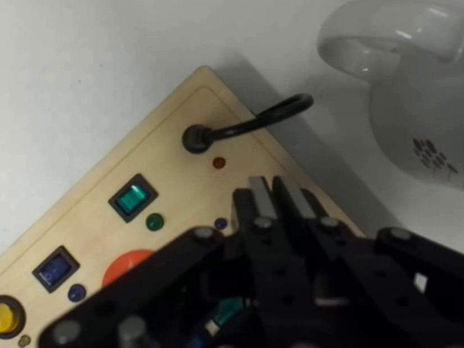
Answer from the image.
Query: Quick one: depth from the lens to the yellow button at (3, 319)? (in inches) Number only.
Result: 8.3
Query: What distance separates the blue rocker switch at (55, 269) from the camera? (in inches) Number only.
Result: 8.1
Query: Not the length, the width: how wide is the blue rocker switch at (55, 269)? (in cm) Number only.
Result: 1.4
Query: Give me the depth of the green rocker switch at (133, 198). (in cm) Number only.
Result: 19.8
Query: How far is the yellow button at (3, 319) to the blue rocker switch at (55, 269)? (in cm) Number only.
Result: 4.0
